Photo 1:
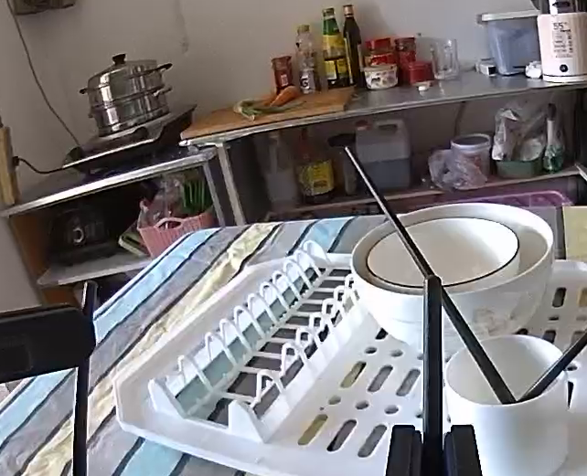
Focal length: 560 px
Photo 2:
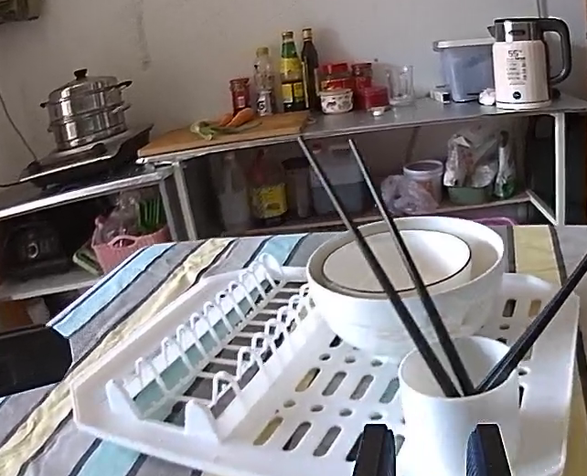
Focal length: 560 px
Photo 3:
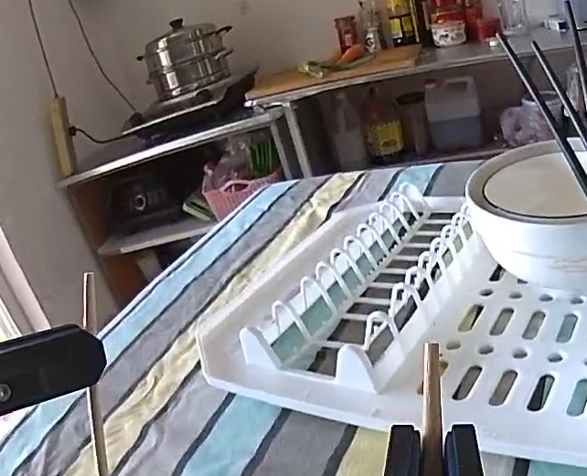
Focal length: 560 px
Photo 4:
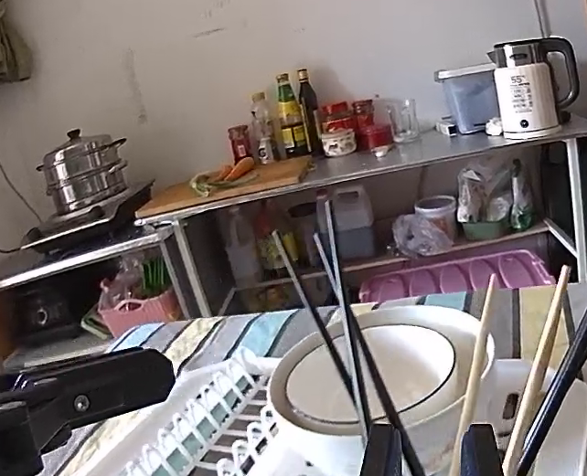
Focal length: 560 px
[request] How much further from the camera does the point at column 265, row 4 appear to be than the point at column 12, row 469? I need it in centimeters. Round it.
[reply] ~154 centimetres.
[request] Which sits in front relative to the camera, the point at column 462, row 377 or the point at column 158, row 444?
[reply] The point at column 462, row 377.
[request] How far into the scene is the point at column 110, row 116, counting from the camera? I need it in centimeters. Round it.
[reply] ~181 centimetres.
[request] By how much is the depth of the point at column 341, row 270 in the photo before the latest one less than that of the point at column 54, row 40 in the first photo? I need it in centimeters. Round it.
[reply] 137 centimetres.
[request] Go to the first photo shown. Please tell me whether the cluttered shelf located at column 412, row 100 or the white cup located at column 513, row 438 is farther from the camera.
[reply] The cluttered shelf.
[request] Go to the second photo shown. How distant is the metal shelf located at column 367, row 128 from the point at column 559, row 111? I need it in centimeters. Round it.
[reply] ~49 centimetres.
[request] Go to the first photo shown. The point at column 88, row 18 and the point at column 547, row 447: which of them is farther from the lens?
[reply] The point at column 88, row 18.
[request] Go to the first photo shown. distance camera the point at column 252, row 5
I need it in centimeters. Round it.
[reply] ~173 centimetres.
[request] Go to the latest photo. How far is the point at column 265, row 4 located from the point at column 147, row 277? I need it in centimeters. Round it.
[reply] ~89 centimetres.
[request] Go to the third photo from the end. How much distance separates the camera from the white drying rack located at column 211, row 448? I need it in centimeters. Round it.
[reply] ~36 centimetres.
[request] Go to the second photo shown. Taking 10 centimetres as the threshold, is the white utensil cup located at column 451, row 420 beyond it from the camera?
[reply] Yes.
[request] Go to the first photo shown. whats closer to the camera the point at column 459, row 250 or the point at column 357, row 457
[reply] The point at column 357, row 457.
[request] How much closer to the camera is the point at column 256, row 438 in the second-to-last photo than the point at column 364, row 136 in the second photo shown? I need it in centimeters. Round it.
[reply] 141 centimetres.
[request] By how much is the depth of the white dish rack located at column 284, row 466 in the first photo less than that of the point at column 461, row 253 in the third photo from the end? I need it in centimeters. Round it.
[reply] 10 centimetres.
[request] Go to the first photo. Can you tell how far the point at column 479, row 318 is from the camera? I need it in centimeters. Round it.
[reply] ~35 centimetres.
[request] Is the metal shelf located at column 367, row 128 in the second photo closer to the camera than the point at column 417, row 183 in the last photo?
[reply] Yes.
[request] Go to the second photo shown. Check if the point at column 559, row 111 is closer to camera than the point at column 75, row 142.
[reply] Yes.
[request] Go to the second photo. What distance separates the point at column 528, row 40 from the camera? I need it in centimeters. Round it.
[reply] ~126 centimetres.
